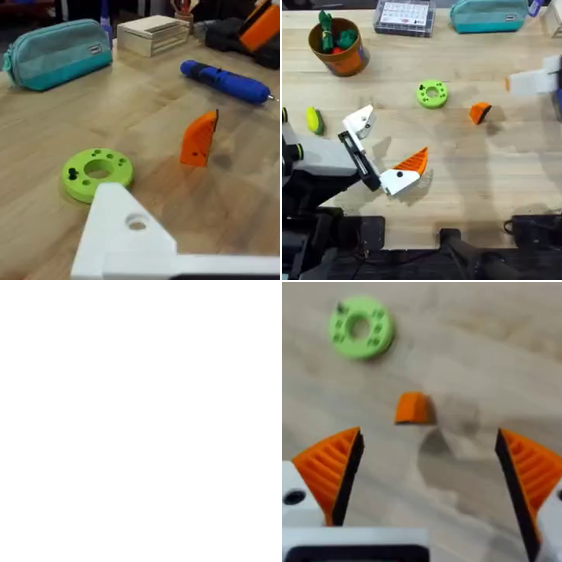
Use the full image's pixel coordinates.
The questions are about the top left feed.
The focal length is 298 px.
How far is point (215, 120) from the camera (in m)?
0.399
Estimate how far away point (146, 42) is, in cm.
74.7
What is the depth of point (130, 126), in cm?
50.6
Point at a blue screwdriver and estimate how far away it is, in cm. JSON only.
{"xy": [226, 82], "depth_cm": 63.0}
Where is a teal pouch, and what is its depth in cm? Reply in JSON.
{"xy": [58, 51], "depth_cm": 57.8}
